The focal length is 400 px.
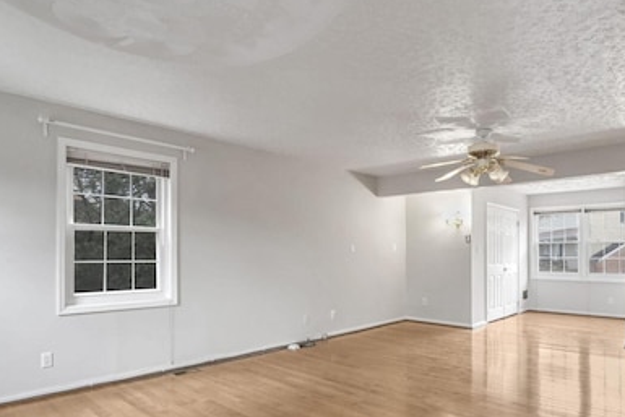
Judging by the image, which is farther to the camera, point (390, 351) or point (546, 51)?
point (390, 351)

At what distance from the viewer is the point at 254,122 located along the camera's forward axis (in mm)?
4291

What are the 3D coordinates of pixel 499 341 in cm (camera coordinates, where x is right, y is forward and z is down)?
(272, 547, 194)

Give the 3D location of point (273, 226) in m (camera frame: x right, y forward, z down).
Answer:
(-0.49, 5.46, 0.27)

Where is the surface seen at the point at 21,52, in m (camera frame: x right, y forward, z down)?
(-1.92, 2.98, -1.02)

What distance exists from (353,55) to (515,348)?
4417mm

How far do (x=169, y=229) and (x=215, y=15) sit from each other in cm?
268

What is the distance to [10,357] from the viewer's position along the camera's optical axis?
11.5ft

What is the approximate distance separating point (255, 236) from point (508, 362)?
345 cm

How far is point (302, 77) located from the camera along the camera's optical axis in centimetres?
319

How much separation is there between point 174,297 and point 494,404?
11.0ft

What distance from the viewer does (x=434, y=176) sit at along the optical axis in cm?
626

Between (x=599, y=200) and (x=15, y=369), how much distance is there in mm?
9129

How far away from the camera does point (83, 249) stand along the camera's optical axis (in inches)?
160

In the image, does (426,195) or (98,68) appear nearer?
(98,68)

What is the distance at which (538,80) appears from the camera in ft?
10.0

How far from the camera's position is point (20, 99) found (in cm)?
378

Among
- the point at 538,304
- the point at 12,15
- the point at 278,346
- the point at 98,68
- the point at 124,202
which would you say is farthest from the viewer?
the point at 538,304

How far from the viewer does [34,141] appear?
12.5 ft

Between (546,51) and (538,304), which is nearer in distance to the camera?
(546,51)

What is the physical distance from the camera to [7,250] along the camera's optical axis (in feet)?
11.7

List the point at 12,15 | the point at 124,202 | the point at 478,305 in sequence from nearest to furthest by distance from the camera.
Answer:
the point at 12,15, the point at 124,202, the point at 478,305

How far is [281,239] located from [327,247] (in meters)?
0.91
